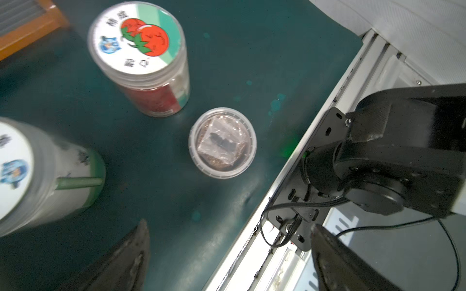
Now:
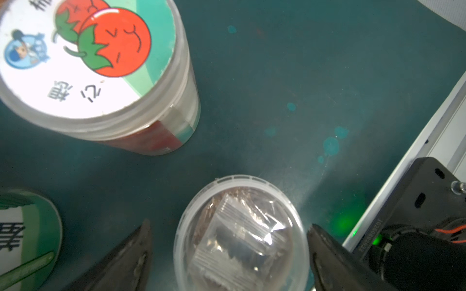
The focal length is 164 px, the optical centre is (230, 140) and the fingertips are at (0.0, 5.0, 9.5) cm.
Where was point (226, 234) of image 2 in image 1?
[215, 136]
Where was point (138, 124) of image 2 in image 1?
[165, 79]
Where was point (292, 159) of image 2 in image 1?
[252, 114]
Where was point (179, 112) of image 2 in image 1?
[181, 80]
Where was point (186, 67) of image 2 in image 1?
[185, 53]
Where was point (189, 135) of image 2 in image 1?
[184, 102]
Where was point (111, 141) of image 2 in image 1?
[149, 92]
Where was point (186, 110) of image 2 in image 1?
[184, 81]
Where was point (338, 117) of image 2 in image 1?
[279, 87]
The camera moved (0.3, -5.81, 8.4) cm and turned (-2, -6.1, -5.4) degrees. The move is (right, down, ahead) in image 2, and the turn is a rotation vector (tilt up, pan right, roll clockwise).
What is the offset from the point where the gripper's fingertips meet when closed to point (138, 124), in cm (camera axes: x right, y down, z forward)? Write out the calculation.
Match in image 1: (165, 79)
Lens distortion: small, but non-square pixels can throw off triangulation
Depth by eye ≈ 7.7 cm
Right of the camera = (x - centre x) · depth / focal length = (138 - 230) · 7.7 / 164 = -4.3 cm
Down from the camera = (y - centre y) · depth / focal length = (124 - 140) · 7.7 / 164 = -0.8 cm
From the fingertips = (right, down, depth) - fingertips = (-4.3, -0.8, 7.7) - (0.0, 5.0, 9.5) = (-4.3, -5.8, -1.8) cm
Between the fingers? no
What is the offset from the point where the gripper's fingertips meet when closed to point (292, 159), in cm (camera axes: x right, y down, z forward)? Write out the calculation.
Match in image 1: (252, 114)
Lens distortion: small
With the camera's turn undone = (252, 114) rotated by (2, 6.1, 5.4) degrees = (273, 111)
Shift in y = 111 - 159 = -48 px
Pixels from centre = 111 - 140 = -29 px
Depth = (focal length · move down - pixels from centre · move ahead) / shift = (164 · (-5.81) - (-29) · 8.4) / (-48) = (-952.84 - (-243.6)) / (-48) = -709.24 / (-48) = 14.8 cm
Right of the camera = (x - centre x) · depth / focal length = (292 - 230) · 14.8 / 164 = 5.6 cm
Down from the camera = (y - centre y) · depth / focal length = (159 - 140) · 14.8 / 164 = 1.7 cm
From the fingertips = (right, down, depth) - fingertips = (5.6, 1.7, 14.8) - (0.0, 5.0, 9.5) = (5.6, -3.3, 5.3) cm
Between the fingers? no
